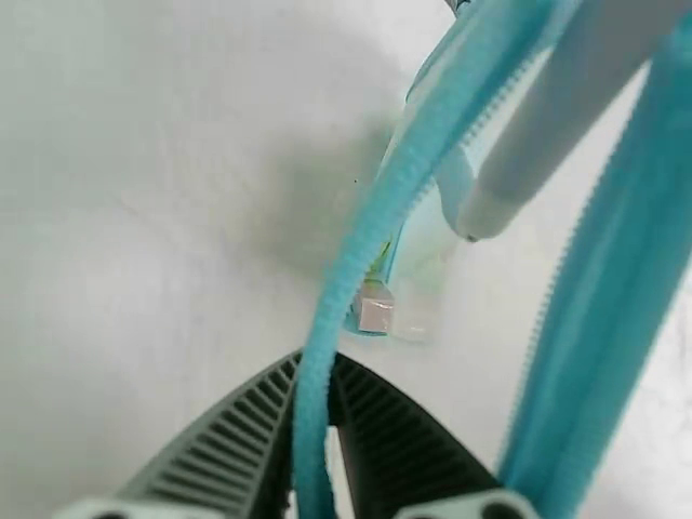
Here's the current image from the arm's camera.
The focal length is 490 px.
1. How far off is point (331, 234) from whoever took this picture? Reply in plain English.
Close to 27.5 cm.
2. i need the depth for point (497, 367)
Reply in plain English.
It's about 27.7 cm away.
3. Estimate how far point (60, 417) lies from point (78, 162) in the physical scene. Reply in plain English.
About 15.1 cm apart.
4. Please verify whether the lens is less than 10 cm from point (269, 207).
No
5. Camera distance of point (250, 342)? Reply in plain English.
The depth is 28.2 cm.
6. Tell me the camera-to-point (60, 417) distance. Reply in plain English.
29.1 cm.
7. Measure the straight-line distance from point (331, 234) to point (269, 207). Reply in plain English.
Around 3.8 cm.
